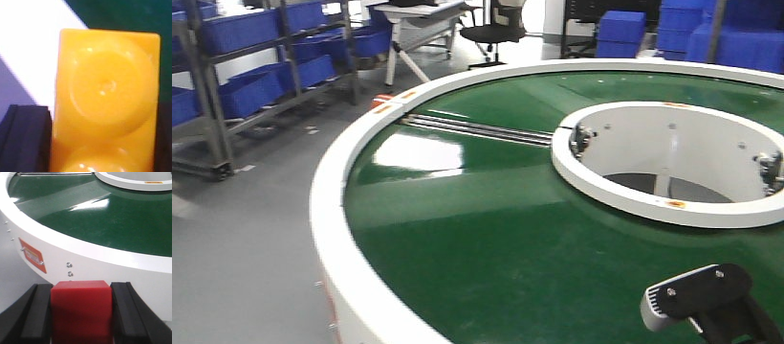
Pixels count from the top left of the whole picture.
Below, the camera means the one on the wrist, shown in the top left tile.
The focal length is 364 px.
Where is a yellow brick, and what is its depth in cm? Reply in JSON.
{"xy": [104, 112], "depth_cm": 10.1}
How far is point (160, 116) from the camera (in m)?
0.10
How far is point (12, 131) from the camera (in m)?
0.10
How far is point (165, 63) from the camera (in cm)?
29.7
